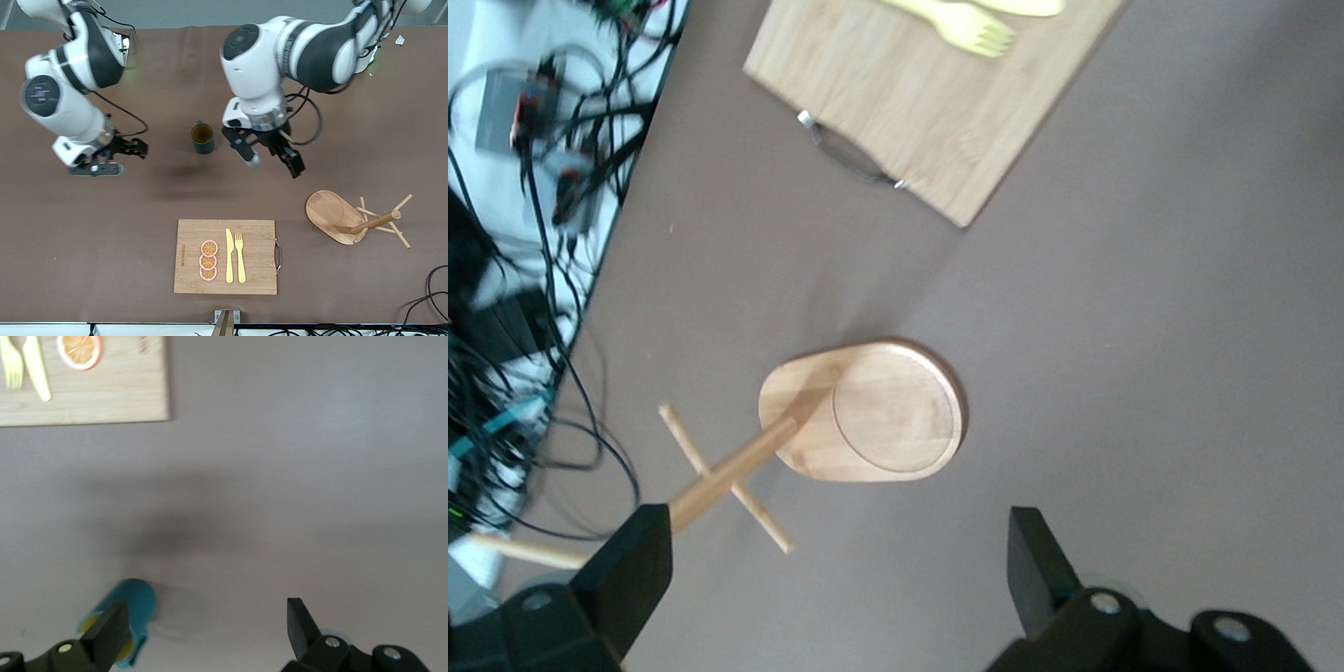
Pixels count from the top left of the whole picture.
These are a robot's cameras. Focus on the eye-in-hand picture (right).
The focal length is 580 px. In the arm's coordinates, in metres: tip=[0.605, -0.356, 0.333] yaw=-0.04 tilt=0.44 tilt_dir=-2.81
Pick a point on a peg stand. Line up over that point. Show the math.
Peg stand: pixel (844, 436)
Spot straight below the gripper: (1029, 304)
Error right in the picture ≈ -0.171 m
Error up in the picture ≈ -0.143 m
Picture right, in the arm's axes = (cos(yaw), sin(yaw)) = (cos(-0.04), sin(-0.04)) = (0.999, -0.040)
Picture up, in the arm's axes = (-sin(yaw), cos(yaw)) = (0.040, 0.999)
Move = error right × picture right + error up × picture up = -0.171 × (0.999, -0.040) + (-0.143) × (0.040, 0.999) = (-0.177, -0.136) m
Goal = tip + move = (0.605, -0.356) + (-0.177, -0.136) = (0.428, -0.492) m
Distance to move = √((-0.177)² + (-0.136)²) = 0.223 m
Lined up before the move (within 0.02 m)? 0.223 ≥ 0.02, so no
